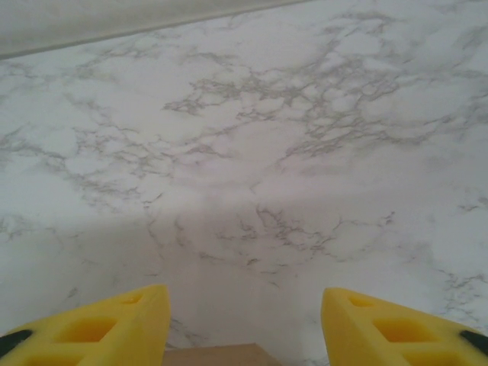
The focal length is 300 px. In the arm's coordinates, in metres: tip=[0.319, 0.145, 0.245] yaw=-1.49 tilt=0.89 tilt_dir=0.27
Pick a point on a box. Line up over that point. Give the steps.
Box: at (213, 354)
Where the gripper would land: (297, 318)
Offset right in the image: about -0.086 m
Offset up in the image: about -0.034 m
Image right, in the arm's axes = (cos(yaw), sin(yaw)) = (cos(-1.49), sin(-1.49)) = (0.081, -0.997)
Image up, in the arm's axes = (-sin(yaw), cos(yaw)) = (0.997, 0.081)
Move = offset right * image right + offset up * image up = -0.086 * (0.081, -0.997) + (-0.034) * (0.997, 0.081) = (-0.041, 0.083) m
New position = tip + move = (0.319, 0.145) + (-0.041, 0.083) = (0.278, 0.228) m
Distance to move = sqrt((-0.041)^2 + 0.083^2) = 0.093 m
Lined up before moving (within 0.02 m)? 0.093 >= 0.02, so no
